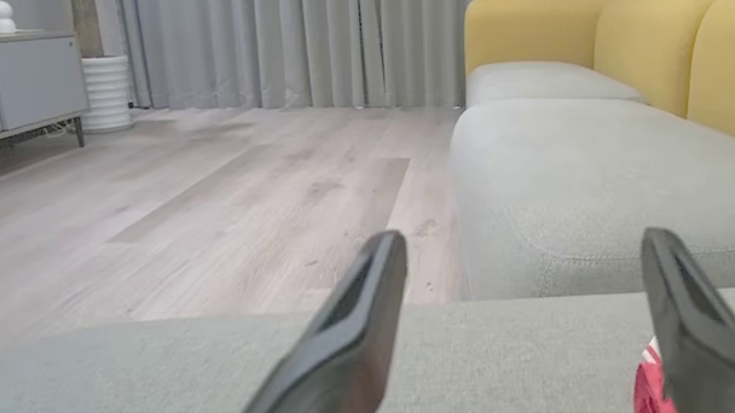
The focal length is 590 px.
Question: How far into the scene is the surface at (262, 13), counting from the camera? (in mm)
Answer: 3758 mm or so.

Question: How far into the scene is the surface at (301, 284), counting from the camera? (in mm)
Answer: 1392 mm or so.

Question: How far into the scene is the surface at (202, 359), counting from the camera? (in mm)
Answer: 418 mm or so.

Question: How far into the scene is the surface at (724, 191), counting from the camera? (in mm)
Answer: 681 mm or so.

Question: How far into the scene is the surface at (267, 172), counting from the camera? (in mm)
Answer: 2379 mm or so.

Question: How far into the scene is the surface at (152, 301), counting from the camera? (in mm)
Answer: 1382 mm or so.

